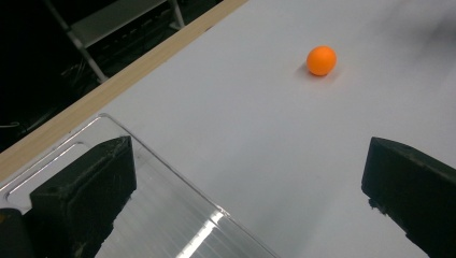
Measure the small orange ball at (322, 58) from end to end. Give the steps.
Actual span ≈ 3.9 cm
Opposite edges: (310, 71), (331, 50)
Span in pixels = √((331 − 310)² + (71 − 50)²) = 30 px
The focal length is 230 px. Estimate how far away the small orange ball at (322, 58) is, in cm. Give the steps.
Depth = focal length × actual span / span in pixels = 230 × 3.9 / 30 = 29.9 cm
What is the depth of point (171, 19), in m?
2.10
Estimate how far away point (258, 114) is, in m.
0.33
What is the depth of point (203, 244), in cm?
22.9
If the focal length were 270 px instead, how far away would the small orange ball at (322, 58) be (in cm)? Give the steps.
Depth = focal length × actual span / span in pixels = 270 × 3.9 / 30 = 35.1 cm
